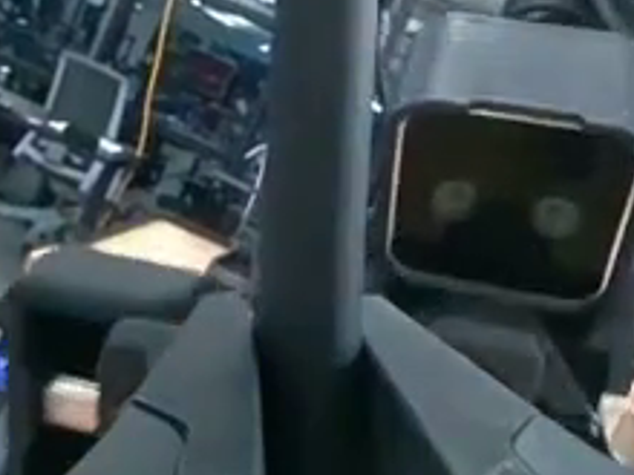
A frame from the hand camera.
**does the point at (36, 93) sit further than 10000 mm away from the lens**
no

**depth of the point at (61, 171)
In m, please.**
approx. 4.570 m

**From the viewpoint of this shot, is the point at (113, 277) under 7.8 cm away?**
no

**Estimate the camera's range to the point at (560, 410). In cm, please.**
approx. 18.9 cm

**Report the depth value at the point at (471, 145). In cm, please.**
approx. 17.7 cm

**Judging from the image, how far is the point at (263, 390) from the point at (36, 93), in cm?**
approx. 490.4 cm

